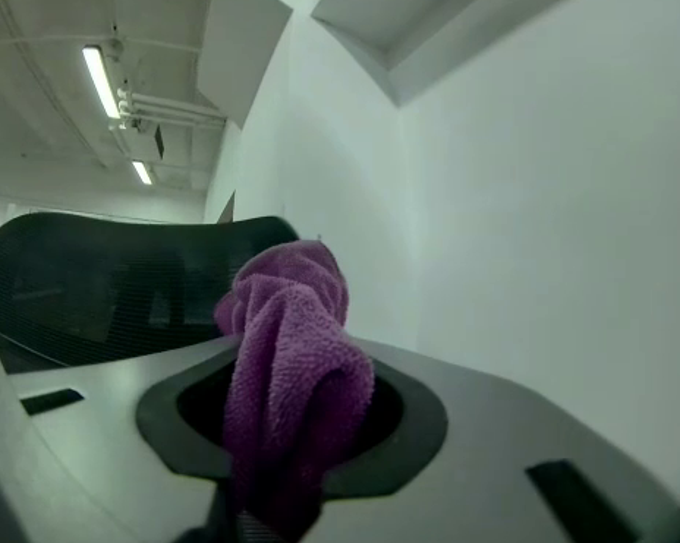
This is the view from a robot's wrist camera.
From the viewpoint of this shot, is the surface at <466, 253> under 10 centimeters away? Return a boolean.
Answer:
false
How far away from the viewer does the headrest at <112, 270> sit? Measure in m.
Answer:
0.155 meters
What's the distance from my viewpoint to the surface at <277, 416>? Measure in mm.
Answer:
68 millimeters
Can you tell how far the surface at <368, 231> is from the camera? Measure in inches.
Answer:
10.5 inches
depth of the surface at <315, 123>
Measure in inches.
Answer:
8.8 inches
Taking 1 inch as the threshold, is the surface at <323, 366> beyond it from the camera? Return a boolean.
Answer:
true
